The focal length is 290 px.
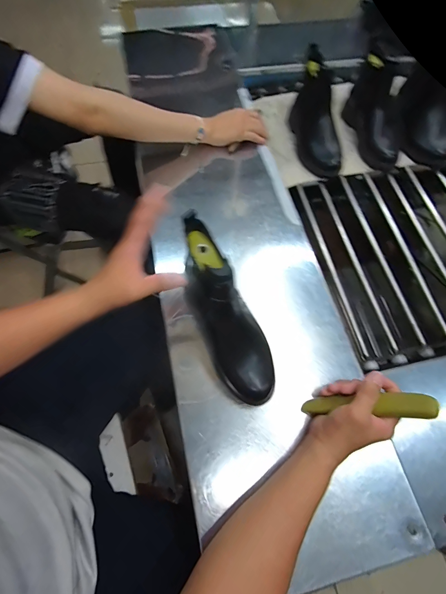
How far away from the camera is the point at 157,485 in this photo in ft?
2.54

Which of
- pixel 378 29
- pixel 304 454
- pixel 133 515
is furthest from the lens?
pixel 378 29

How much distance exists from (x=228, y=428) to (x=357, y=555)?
0.22 m

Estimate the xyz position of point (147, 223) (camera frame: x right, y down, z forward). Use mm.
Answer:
(-96, -93, 365)

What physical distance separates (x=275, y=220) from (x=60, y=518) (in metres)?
0.58

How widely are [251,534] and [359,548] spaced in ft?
0.52

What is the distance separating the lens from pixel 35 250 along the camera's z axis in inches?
38.40

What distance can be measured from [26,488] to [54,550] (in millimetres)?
77

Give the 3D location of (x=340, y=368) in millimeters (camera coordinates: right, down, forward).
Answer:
(190, 115, 467)

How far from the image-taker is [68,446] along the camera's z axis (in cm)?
50.7

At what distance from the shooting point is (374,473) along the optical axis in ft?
1.36

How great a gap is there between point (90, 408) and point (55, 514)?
0.19m

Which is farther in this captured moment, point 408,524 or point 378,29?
point 378,29

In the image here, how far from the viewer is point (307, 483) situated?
1.176 feet

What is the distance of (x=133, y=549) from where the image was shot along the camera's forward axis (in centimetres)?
46.3

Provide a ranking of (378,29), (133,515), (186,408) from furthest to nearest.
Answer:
(378,29)
(133,515)
(186,408)

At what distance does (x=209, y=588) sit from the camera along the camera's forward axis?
1.005 feet

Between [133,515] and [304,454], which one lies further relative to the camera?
[133,515]

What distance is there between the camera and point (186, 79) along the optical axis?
3.190ft

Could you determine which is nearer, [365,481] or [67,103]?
[365,481]

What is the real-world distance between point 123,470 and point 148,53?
112.4cm

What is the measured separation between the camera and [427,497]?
409 millimetres

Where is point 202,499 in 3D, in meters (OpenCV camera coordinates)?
(-0.028, 0.279, 0.397)
